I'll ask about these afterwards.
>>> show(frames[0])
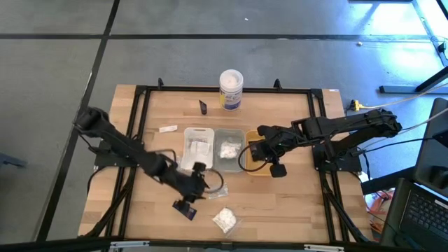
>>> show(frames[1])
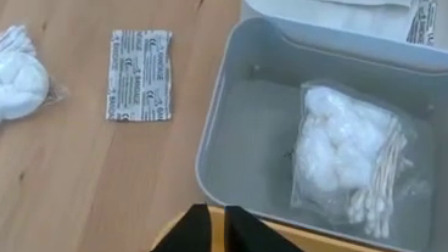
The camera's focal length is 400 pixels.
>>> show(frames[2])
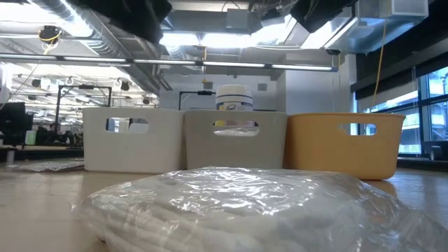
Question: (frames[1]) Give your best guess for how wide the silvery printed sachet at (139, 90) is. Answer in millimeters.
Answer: 56 millimetres

